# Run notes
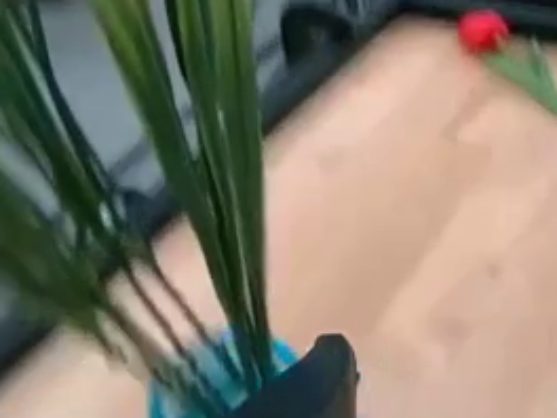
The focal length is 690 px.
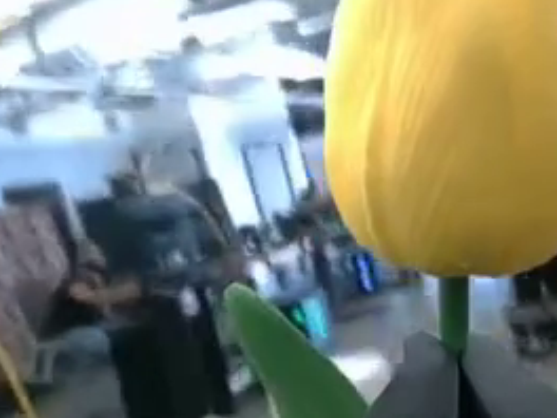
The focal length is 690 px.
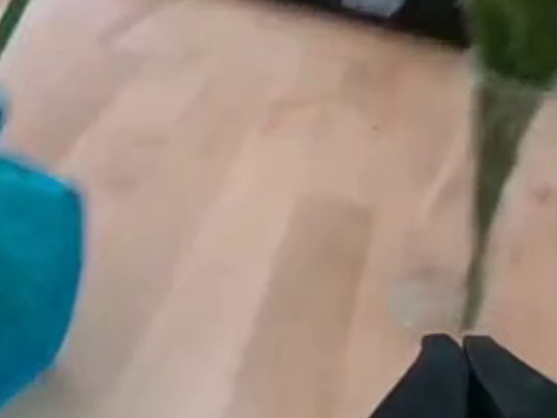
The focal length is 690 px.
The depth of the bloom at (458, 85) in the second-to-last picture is 3.3 in.
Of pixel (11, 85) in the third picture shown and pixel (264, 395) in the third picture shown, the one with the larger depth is pixel (11, 85) in the third picture shown.
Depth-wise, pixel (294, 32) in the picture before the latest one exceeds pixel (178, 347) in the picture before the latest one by 55.4 in.
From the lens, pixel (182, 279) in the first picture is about 16.7 in away.
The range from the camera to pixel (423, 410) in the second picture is 2.9 in.
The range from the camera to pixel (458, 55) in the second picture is 3.3 in.
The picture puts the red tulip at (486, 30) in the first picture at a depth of 22.3 in.
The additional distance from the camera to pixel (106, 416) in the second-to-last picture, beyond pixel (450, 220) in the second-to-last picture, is 178.9 in.
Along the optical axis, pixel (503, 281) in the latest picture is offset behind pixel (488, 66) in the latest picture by 4.5 in.
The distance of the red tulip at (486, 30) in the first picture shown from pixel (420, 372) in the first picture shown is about 13.4 in.
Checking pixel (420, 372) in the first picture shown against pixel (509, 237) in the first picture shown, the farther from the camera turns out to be pixel (509, 237) in the first picture shown.
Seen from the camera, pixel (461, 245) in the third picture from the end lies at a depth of 15.9 in.
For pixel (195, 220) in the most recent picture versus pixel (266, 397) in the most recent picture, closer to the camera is pixel (266, 397) in the most recent picture.
